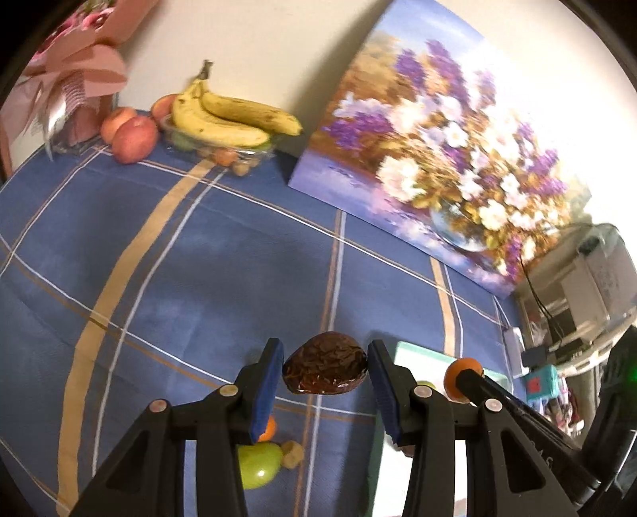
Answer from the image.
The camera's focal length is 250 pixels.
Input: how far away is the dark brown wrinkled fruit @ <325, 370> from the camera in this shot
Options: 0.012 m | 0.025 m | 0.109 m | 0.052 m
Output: 0.109 m
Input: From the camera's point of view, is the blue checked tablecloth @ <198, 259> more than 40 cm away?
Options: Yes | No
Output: No
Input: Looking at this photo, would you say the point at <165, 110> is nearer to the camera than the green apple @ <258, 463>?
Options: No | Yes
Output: No
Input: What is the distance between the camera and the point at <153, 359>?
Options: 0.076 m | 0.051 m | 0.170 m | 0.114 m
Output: 0.170 m
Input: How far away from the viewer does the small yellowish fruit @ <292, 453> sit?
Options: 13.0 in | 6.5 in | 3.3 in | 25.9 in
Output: 6.5 in
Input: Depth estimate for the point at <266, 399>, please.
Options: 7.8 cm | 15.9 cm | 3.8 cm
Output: 7.8 cm
